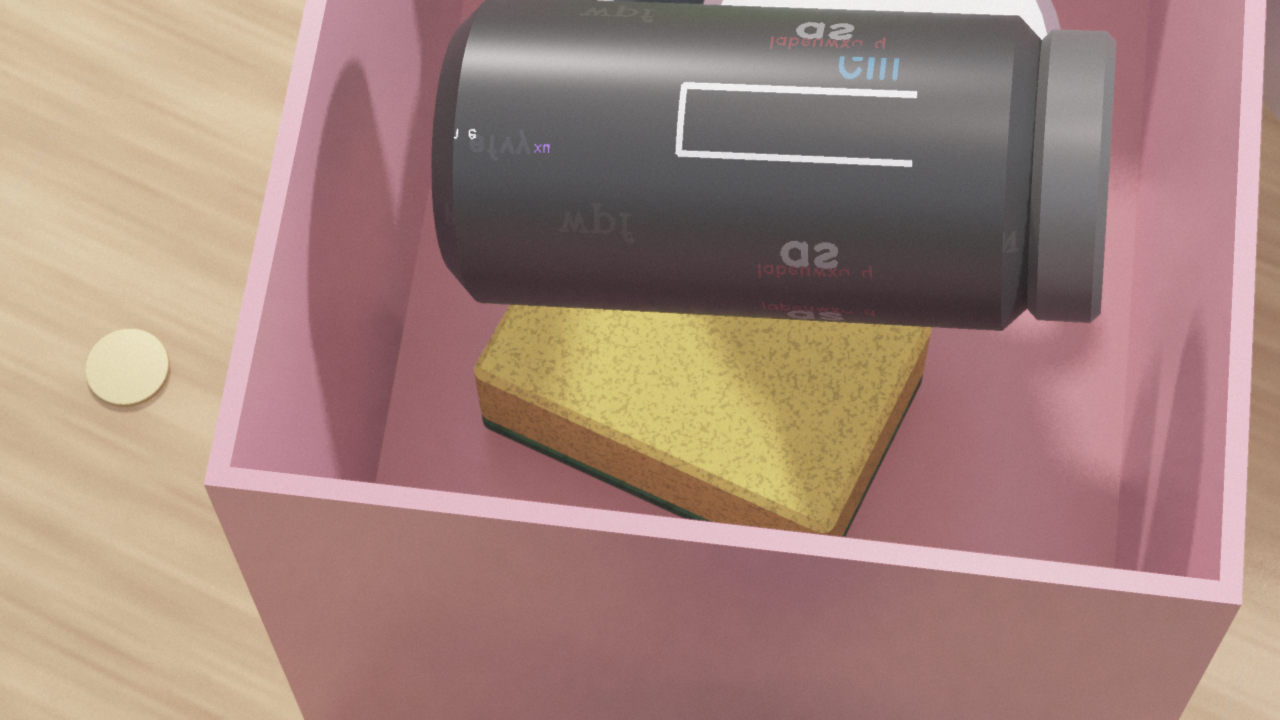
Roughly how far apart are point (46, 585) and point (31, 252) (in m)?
0.10

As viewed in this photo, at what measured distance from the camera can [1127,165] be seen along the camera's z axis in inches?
29.35

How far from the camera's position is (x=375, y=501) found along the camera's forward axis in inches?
20.78

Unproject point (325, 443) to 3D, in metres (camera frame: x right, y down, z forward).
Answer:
(-0.073, 0.019, 0.632)

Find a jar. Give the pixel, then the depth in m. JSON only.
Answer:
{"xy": [774, 162], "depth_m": 0.544}

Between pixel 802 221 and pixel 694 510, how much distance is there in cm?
15.9

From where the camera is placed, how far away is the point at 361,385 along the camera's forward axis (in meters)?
0.67

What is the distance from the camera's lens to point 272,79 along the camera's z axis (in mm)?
765

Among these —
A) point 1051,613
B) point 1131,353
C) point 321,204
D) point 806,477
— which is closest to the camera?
point 1051,613

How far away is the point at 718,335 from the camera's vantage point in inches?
26.90

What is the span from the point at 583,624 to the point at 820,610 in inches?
2.18

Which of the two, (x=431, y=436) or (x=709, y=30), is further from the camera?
(x=431, y=436)

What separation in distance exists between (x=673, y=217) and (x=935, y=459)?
18.2 centimetres

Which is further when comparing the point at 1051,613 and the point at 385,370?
the point at 385,370

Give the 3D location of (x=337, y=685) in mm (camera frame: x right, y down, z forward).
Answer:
(-71, 76, 639)

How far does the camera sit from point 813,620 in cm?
55.5

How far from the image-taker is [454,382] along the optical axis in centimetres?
72.1

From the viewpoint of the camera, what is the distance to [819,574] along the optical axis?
531mm
